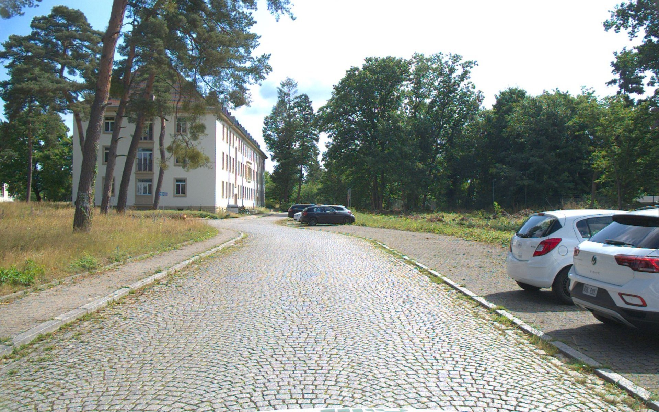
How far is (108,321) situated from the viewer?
24.9 feet

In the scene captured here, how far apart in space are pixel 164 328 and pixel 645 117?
65712 millimetres

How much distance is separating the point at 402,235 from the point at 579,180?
52.7 meters

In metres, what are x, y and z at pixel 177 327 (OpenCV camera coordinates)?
(-2.05, 1.55, 7.23)

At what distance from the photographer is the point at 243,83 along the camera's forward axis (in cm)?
3512

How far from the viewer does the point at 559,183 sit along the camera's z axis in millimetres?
73206

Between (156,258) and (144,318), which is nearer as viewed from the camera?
(144,318)

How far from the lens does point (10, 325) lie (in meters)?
7.00

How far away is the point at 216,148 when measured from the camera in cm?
6693

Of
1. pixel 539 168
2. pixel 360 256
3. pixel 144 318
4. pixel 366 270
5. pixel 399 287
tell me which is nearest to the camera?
pixel 144 318

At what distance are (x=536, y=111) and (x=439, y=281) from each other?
2711 inches

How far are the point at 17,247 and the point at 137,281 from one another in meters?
3.87

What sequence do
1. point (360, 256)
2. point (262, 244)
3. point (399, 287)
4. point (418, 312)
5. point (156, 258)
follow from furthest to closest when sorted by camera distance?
1. point (262, 244)
2. point (360, 256)
3. point (156, 258)
4. point (399, 287)
5. point (418, 312)

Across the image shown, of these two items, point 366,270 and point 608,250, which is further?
point 366,270

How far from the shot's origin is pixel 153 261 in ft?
47.7

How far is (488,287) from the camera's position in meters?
11.2

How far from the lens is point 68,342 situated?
648 centimetres

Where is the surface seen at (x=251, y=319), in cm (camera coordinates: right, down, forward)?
(-115, 154, 763)

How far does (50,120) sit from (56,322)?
264 feet

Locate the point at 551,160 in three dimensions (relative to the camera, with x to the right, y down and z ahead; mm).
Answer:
(28049, -5160, 71686)

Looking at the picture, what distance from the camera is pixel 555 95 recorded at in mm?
73289

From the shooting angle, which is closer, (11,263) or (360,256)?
(11,263)

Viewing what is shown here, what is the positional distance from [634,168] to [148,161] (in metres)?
52.7
